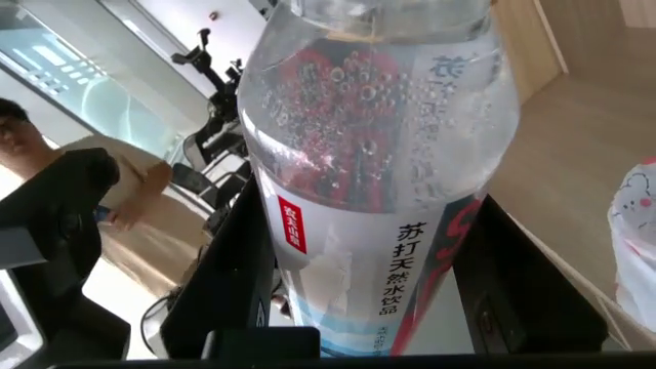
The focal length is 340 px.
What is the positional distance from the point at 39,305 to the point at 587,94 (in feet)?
3.067

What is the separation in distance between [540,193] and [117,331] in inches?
27.77

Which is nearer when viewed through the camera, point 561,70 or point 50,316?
point 50,316

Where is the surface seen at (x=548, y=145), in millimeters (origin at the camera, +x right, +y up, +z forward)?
(469, 83, 707)

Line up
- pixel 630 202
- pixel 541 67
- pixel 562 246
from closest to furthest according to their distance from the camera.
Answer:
pixel 630 202 < pixel 562 246 < pixel 541 67

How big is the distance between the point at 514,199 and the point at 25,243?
2.437 ft

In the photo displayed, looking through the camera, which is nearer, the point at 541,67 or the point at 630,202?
the point at 630,202

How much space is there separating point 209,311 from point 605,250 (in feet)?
2.074

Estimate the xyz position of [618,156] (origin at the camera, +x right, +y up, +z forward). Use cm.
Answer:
(51.4, 4.9, 58.8)

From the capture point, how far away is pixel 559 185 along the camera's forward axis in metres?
0.633

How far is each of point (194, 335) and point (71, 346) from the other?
7.55 inches

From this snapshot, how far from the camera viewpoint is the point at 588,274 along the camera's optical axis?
505 millimetres

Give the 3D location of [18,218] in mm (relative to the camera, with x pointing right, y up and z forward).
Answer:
(-126, -14, 136)

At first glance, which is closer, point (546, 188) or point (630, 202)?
point (630, 202)

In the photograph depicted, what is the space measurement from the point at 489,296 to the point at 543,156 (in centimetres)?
74.7

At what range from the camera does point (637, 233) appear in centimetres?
40.4

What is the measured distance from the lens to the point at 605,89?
2.283 feet

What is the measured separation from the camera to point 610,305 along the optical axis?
463 mm

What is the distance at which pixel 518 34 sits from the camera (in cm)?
69.0

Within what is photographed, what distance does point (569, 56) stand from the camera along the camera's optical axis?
717mm

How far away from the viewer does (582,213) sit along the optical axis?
0.568m

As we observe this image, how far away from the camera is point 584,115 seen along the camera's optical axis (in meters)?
0.692

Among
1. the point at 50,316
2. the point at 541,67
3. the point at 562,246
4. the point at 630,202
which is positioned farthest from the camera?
the point at 541,67
